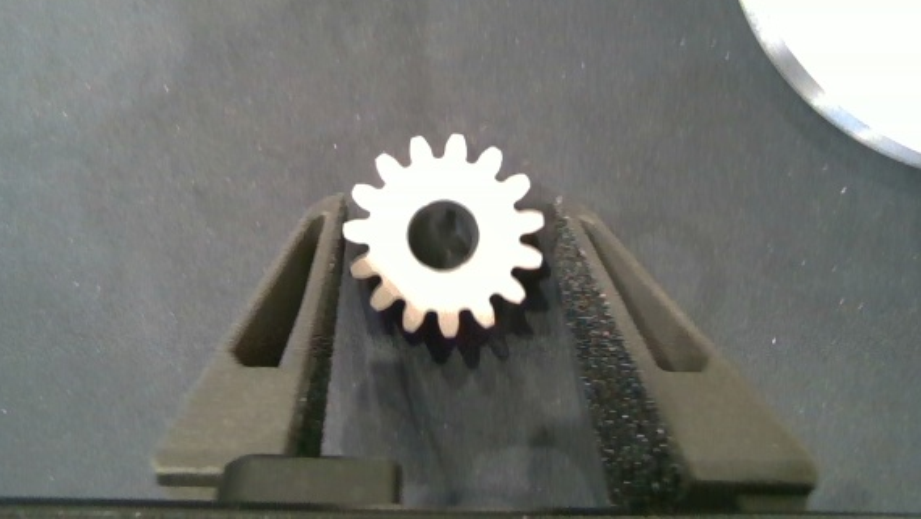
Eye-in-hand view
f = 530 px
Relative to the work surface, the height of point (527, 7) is 0 centimeters.
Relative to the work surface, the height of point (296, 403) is 7 centimeters.
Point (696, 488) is 7 centimeters above the work surface.
